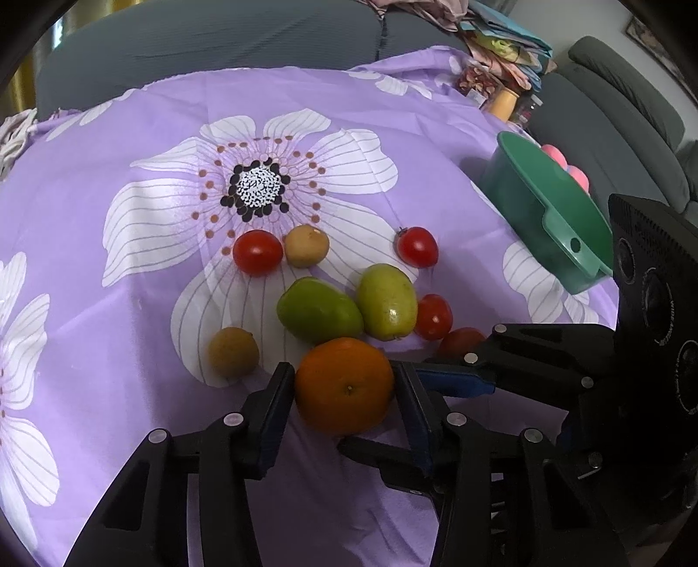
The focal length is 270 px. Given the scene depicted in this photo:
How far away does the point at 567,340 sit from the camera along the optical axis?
3.92 inches

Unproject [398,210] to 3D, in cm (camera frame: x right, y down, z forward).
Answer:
(4.0, -7.0, 20.0)

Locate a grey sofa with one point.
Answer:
(218, 44)

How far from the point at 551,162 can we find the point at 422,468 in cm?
39.1

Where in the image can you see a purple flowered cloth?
[131, 144]

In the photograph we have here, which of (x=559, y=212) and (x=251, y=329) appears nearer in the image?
(x=251, y=329)

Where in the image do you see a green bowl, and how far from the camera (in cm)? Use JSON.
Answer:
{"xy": [541, 205], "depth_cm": 16.1}

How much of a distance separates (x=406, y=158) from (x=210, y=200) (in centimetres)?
16.9

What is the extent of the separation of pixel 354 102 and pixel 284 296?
31.9 centimetres

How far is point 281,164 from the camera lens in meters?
0.176

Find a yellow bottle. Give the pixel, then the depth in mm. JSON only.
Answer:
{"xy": [504, 103], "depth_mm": 516}

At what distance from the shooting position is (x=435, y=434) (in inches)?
2.74

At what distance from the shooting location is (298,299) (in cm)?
12.5

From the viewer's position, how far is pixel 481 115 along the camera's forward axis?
397 mm

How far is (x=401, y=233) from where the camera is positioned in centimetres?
18.1

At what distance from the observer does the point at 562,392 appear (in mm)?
86

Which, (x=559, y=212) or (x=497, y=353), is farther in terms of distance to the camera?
(x=559, y=212)

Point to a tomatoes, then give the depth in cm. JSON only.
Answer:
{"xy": [460, 341], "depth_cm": 14.1}

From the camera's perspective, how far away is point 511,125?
56.5 cm

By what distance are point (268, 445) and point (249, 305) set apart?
0.087m

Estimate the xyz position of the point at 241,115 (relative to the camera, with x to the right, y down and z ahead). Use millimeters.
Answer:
(-110, -192, 216)
